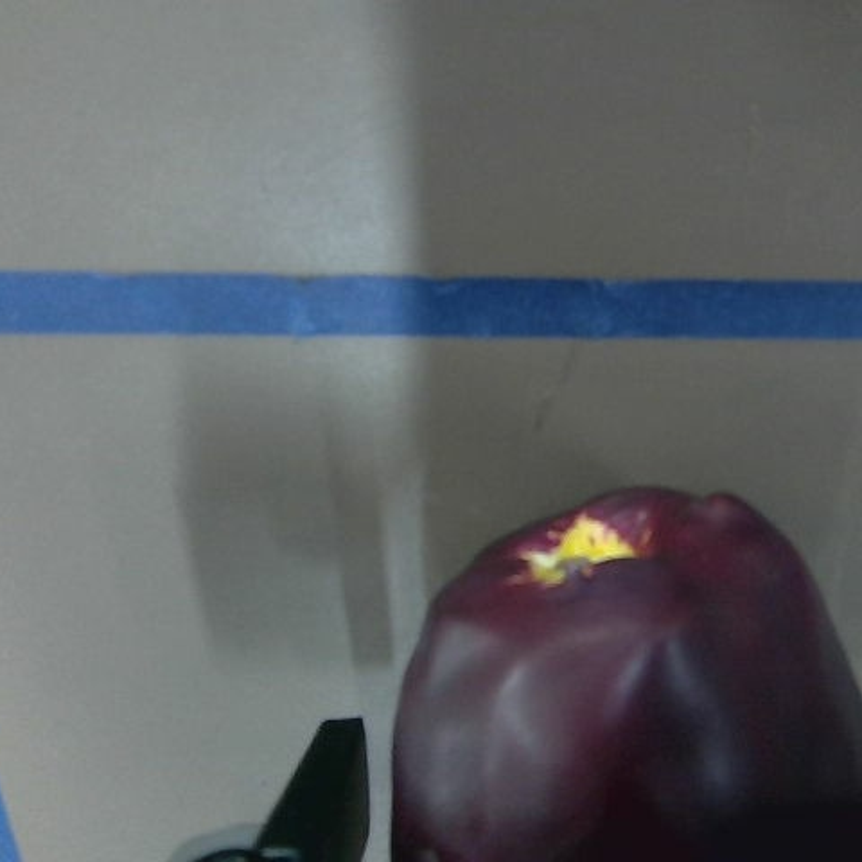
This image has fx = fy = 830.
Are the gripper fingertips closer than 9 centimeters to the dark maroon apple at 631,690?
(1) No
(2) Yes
2
